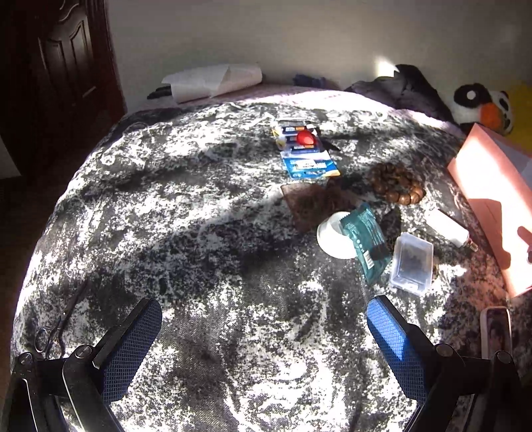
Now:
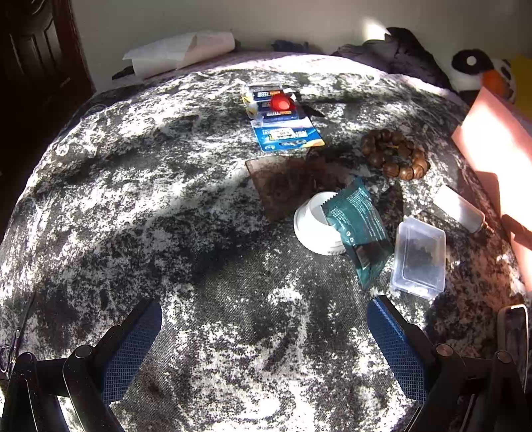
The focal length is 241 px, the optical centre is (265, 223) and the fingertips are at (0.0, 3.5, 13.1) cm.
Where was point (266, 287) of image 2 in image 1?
[297, 279]
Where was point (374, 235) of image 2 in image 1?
[377, 244]
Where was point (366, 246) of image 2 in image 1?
[371, 251]
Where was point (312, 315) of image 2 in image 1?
[330, 302]
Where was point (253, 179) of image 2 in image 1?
[286, 200]
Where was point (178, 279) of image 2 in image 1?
[229, 272]
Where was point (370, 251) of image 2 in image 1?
[374, 256]
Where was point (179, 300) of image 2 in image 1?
[230, 287]
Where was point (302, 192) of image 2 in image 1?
[323, 211]
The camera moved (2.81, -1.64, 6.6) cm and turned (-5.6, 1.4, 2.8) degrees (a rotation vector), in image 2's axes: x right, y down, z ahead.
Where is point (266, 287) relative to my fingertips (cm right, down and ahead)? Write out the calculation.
Match in image 1: (297, 279)
Lens distortion: small
With the camera's turn undone = (297, 279) rotated by (5.6, -1.4, -2.8) degrees = (293, 253)
Parallax in y = 253 - 287 = -34 px
Pixels from centre = 253 - 223 = 30 px
Depth = (focal length × move down - pixels from centre × move ahead) / parallax = (241 × (-1.64) - 30 × 6.6) / (-34) = (-395.24 - 198) / (-34) = -593.24 / (-34) = 17.4 cm
Right of the camera ≈ 0.1 cm
Down from the camera ≈ 4.8 cm
Offset = (right, down, depth) - fingertips = (0.1, 4.8, 17.4) - (0.0, 3.5, 13.1) = (0.1, 1.3, 4.3) cm
Would closing now pinch that exact spot? no
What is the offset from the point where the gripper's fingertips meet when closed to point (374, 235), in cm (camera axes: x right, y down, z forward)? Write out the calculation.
Match in image 1: (377, 244)
Lens distortion: small
With the camera's turn undone = (377, 244) rotated by (5.6, -1.4, -2.8) degrees = (370, 215)
Parallax in y = 215 - 235 = -20 px
Pixels from centre = 215 - 223 = -8 px
Depth = (focal length × move down - pixels from centre × move ahead) / parallax = (241 × (-1.64) - (-8) × 6.6) / (-20) = (-395.24 - (-52.8)) / (-20) = -342.44 / (-20) = 17.1 cm
Right of the camera ≈ 8.4 cm
Down from the camera ≈ 1.0 cm
Offset = (right, down, depth) - fingertips = (8.4, 1.0, 17.1) - (0.0, 3.5, 13.1) = (8.4, -2.5, 4.0) cm
Would closing now pinch that exact spot? no
